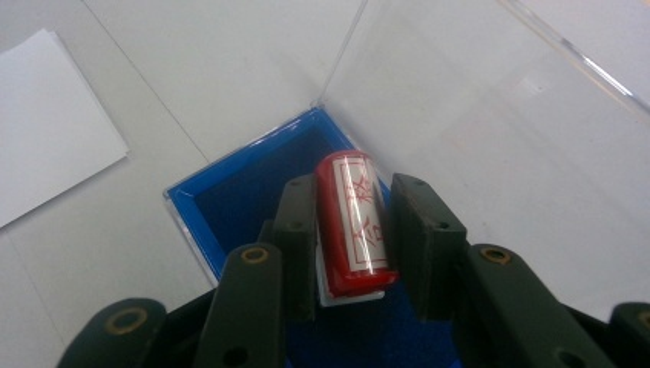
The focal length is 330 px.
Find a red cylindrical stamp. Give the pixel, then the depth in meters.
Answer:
(356, 223), 0.091 meters

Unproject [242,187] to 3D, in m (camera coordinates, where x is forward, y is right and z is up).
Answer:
(0.149, -0.036, -0.002)

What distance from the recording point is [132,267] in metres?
0.15

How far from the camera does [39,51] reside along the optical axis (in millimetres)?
191

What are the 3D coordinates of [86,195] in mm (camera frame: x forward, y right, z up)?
(160, -115, -6)

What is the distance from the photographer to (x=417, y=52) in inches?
8.03

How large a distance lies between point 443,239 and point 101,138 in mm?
176

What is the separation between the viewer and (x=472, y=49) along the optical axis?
207mm

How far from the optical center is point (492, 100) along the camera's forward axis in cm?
19.2

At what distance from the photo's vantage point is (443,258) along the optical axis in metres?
0.07

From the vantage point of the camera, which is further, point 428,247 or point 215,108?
point 215,108

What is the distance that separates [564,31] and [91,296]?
12.21 inches

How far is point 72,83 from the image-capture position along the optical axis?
0.18 metres

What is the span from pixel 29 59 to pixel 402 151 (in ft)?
0.71

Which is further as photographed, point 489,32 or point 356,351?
point 489,32

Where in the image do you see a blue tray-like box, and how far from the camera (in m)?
(238, 201), 0.146 m

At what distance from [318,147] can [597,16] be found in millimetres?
223

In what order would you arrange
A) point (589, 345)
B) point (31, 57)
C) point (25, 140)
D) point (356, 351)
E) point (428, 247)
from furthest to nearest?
point (31, 57) > point (25, 140) > point (356, 351) > point (428, 247) > point (589, 345)

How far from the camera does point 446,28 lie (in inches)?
8.38
